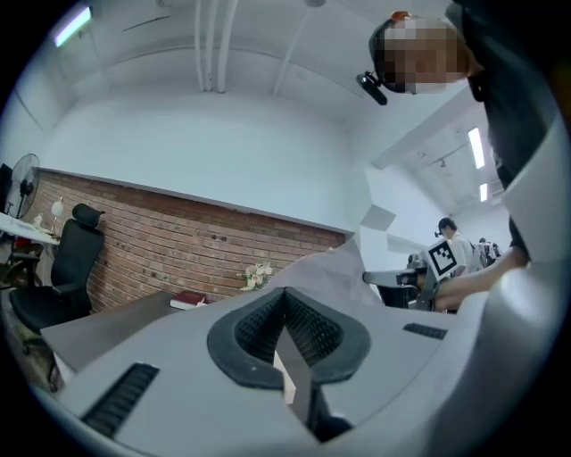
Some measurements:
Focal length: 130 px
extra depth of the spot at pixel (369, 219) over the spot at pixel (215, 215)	153 millimetres
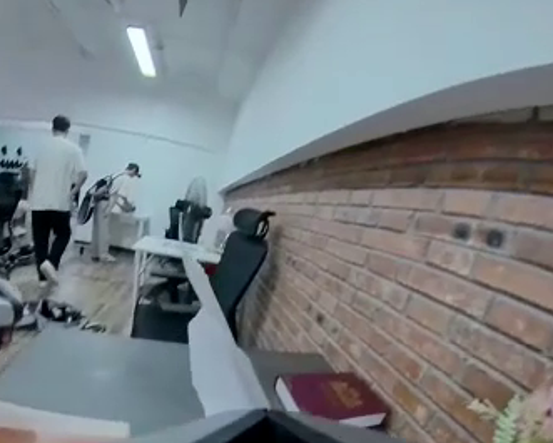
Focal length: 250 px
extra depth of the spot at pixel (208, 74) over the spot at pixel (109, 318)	2097 millimetres
